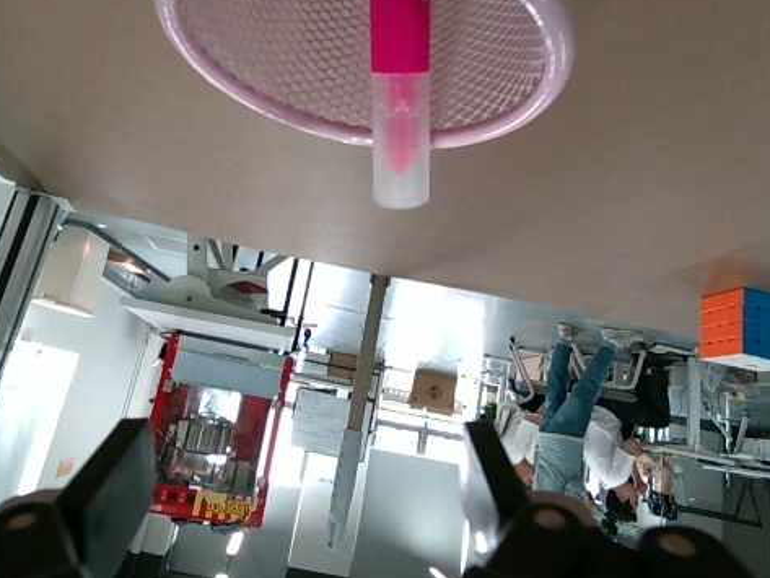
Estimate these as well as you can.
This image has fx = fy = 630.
Operator: Where is the pink marker left-right relative to the gripper fingers, and how far?
Robot: right 2.1 cm
Operator: State the up/down offset of the pink marker from the gripper's pointing line in the gripper's own frame.
Robot: up 10.9 cm
